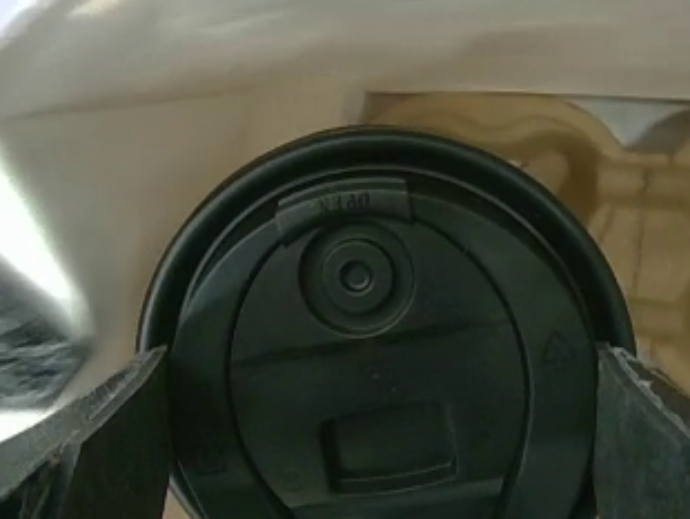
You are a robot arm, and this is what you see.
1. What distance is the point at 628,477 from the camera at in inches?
approximately 4.9 inches
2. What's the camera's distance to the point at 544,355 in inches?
approximately 5.6 inches
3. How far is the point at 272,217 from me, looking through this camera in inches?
approximately 5.7 inches
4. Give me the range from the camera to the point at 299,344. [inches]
approximately 5.7 inches
